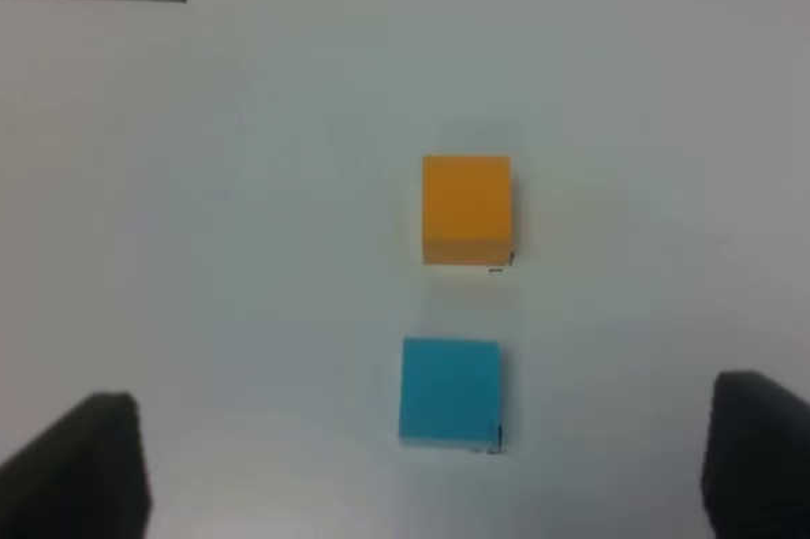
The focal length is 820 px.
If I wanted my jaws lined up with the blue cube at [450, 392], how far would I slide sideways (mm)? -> 23 mm right, roughly.
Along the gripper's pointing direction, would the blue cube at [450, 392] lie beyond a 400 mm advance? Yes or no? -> no
